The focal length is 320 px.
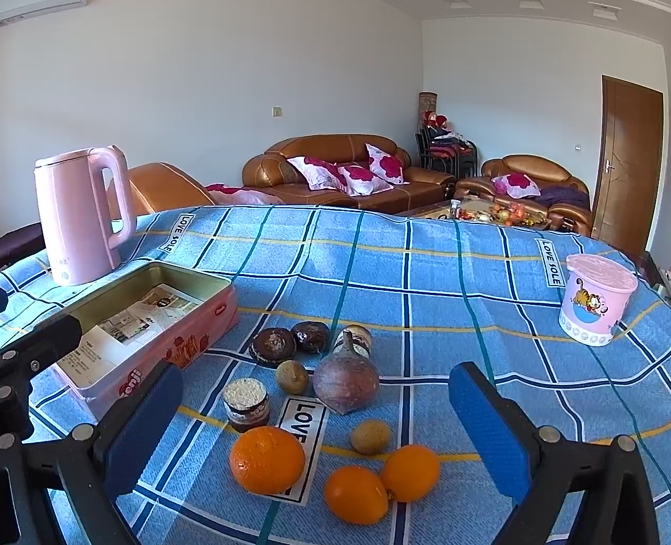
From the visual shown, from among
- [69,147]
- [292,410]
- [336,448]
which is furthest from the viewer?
[69,147]

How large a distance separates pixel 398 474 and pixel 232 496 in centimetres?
10.4

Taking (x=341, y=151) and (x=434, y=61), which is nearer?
(x=341, y=151)

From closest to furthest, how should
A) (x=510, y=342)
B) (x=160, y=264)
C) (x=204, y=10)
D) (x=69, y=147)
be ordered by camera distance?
(x=510, y=342)
(x=160, y=264)
(x=69, y=147)
(x=204, y=10)

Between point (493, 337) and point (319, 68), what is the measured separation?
3.26 metres

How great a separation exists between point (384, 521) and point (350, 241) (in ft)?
1.23

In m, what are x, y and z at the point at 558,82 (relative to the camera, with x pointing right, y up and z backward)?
(2.792, 2.302, -2.691)

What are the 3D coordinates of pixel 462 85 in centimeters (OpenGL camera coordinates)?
(177.2, 251.7, -358.0)

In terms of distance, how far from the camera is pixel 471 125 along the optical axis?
3.70 meters

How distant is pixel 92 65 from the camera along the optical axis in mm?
1382

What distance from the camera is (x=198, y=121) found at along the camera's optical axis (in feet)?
7.06

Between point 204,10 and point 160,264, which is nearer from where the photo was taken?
point 160,264

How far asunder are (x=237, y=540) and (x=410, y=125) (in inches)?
179.47

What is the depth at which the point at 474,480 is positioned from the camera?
168 mm

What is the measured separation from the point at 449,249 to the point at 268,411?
34.5cm

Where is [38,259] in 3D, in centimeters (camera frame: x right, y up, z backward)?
(-55.9, 2.4, -41.2)

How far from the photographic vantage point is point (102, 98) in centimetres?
154.7

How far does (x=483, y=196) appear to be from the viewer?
3.00m

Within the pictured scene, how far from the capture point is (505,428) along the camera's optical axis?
70 millimetres

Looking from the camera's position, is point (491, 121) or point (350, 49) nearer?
point (350, 49)

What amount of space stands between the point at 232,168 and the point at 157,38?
1.30 meters

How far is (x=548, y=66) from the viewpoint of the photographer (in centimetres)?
269.0

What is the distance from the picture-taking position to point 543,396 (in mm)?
228
